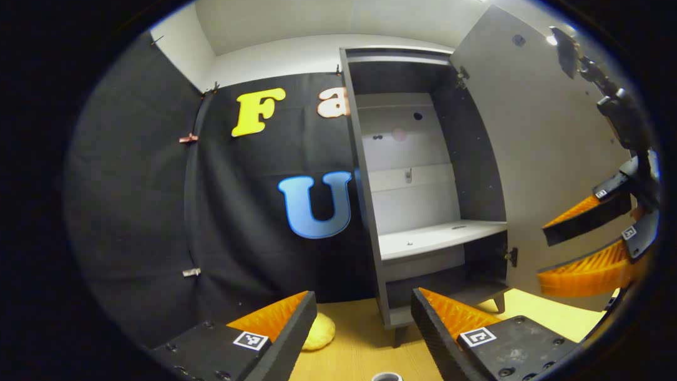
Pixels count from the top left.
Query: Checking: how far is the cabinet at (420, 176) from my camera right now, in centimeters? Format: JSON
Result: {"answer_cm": 66.8}
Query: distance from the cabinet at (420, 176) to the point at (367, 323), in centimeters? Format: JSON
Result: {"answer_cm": 63.7}
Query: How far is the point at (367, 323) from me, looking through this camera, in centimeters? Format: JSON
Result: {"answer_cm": 55.1}
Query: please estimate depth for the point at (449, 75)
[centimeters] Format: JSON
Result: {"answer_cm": 49.6}
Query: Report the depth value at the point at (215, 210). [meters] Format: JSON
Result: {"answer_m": 0.816}
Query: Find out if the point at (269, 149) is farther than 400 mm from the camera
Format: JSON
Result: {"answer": true}
